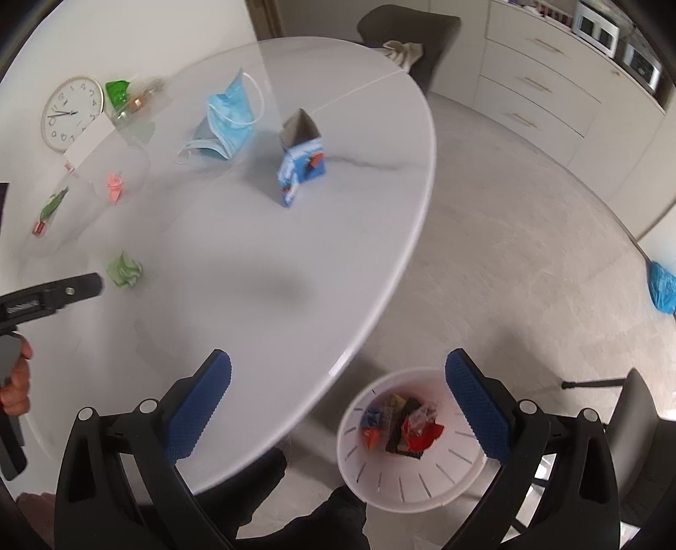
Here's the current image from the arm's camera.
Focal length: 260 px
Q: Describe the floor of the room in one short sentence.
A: The floor is pale and smooth, with a faint marbled look.
Q: Which is at less depth: the white bin seen at 359,456 or point 419,487? Reply in plain English.
A: Point 419,487 is closest.
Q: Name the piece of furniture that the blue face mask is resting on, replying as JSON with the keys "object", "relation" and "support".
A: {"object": "blue face mask", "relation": "on", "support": "table"}
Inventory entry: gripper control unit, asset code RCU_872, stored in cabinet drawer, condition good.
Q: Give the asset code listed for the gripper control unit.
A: The asset code is RCU_872.
Q: How far is point 289,496 beyond point 508,402 as seen from the camera? Reply in plain English.
A: It's 0.637m farther away.
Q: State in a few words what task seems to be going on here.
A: Clearing up litter
Q: In terms of distance to the camera, which is greater: point 210,204 or point 449,186? Reply in plain English.
A: It's point 449,186.
